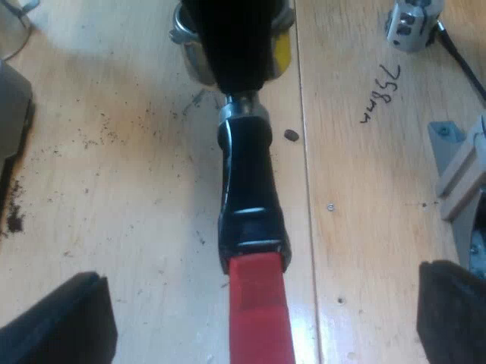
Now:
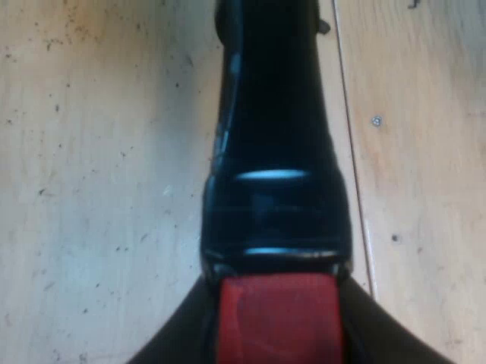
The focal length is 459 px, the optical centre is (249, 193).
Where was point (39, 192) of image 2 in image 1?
[66, 253]
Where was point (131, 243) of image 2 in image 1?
[131, 295]
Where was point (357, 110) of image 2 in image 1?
[316, 198]
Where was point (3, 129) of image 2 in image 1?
[46, 204]
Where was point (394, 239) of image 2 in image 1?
[340, 301]
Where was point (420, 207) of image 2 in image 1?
[362, 276]
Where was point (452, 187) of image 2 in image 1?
[389, 262]
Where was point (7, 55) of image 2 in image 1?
[57, 151]
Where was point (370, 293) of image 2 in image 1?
[317, 345]
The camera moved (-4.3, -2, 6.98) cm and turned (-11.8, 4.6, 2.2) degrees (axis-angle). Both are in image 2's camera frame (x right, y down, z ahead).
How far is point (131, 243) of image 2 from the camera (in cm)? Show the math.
Same point in image 1: (131, 295)
Lens distortion: small
Without the rotation = (131, 295) rotated by (11.8, -4.6, -2.2) degrees = (96, 205)
Disparity in y = 205 - 243 = -38 px
Pixels from centre = 205 - 193 = 12 px
Depth = (focal length × move down - pixels from centre × move ahead) / disparity = (459 × (-2) - 12 × 6.98) / (-38) = (-918 - 83.76) / (-38) = -1001.76 / (-38) = 26.4 cm
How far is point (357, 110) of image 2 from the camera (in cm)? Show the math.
Same point in image 1: (316, 198)
Lens distortion: small
Without the rotation = (316, 198) rotated by (11.8, -4.6, -2.2) degrees = (278, 101)
Disparity in x = 278 - 357 = -79 px
Pixels from centre = 278 - 249 = 29 px
Depth = (focal length × move right - pixels from centre × move ahead) / disparity = (459 × (-4.3) - 29 × 6.98) / (-79) = (-1973.7 - 202.42) / (-79) = -2176.12 / (-79) = 27.5 cm
